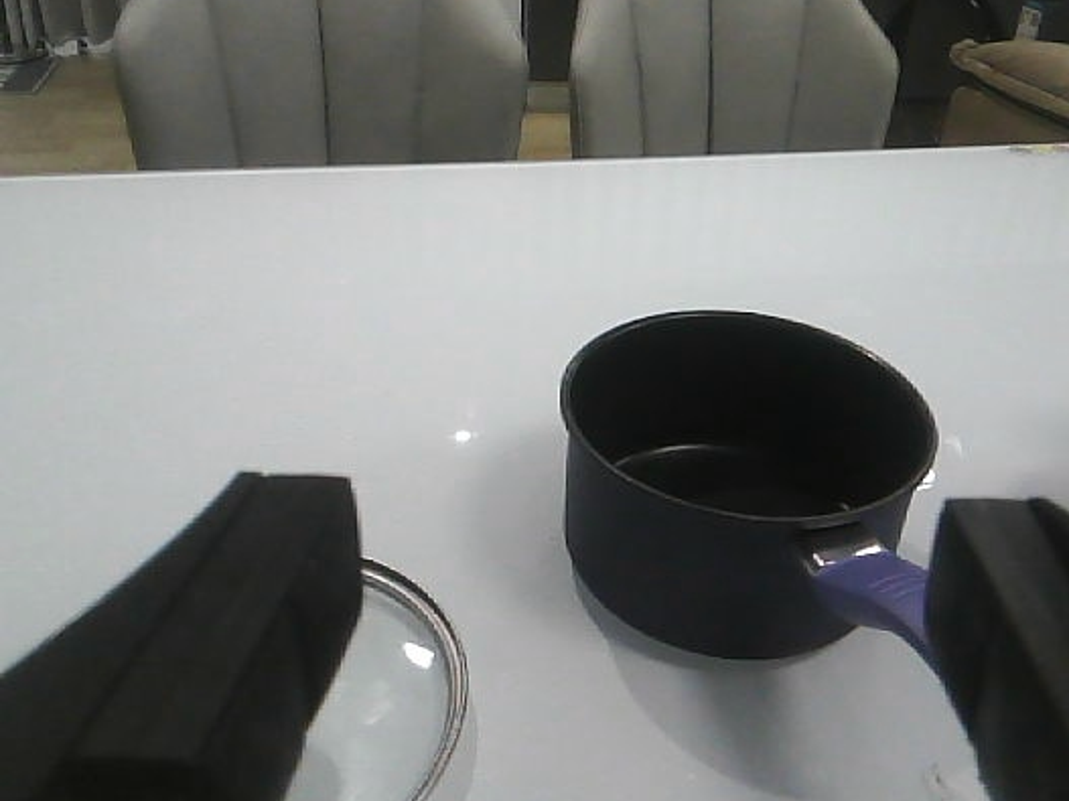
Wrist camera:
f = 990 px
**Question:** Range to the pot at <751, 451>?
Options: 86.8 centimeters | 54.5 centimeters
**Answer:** 54.5 centimeters

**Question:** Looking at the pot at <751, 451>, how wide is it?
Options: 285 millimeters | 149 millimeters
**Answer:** 149 millimeters

